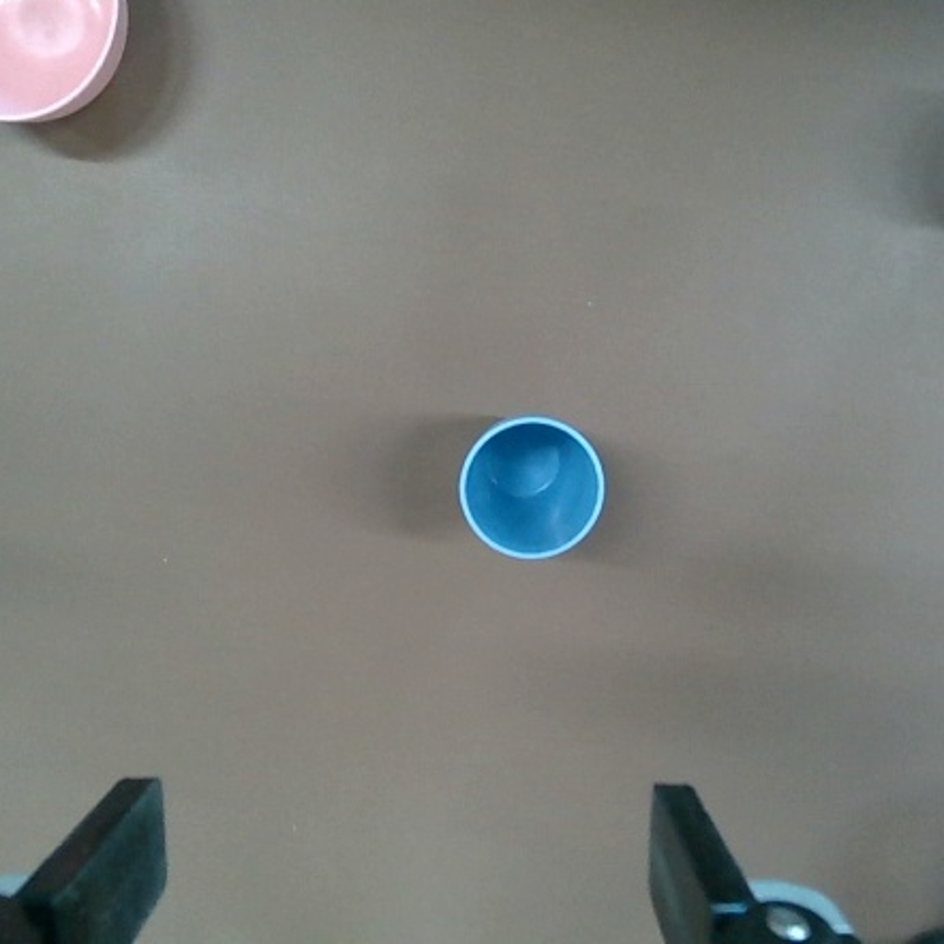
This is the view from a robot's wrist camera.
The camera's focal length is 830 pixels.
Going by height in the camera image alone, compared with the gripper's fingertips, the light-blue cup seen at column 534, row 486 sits higher.
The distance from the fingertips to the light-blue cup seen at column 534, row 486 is 402 millimeters.
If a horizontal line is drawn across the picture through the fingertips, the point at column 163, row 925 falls below it.
